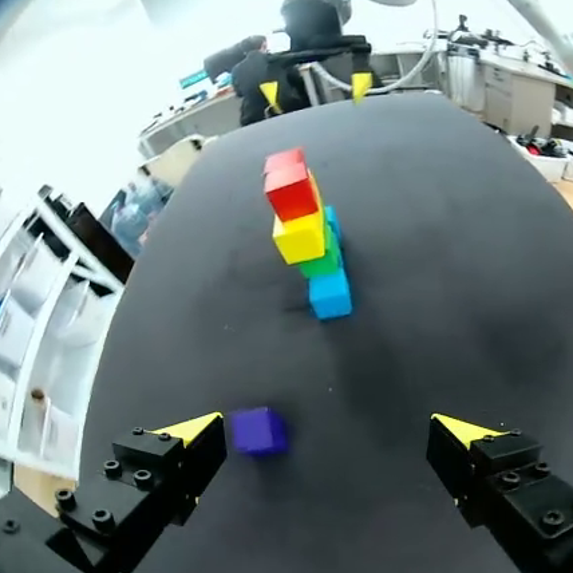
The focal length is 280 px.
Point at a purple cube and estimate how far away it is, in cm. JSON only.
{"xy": [256, 429], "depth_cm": 18.1}
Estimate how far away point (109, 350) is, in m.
0.305
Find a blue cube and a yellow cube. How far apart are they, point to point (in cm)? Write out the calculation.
Blue cube: at (328, 289), depth ≈ 23.0 cm
Yellow cube: at (299, 238), depth ≈ 19.5 cm
Difference across the image ≈ 4.0 cm
Depth difference = 23.0 − 19.5 = 3.5 cm
Total distance = √(difference across the image² + depth difference²) = √(4.0² + 3.5²) = 5.3 cm
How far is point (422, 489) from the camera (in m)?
0.159
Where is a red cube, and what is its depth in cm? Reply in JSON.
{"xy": [289, 188], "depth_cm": 17.6}
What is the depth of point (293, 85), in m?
1.502
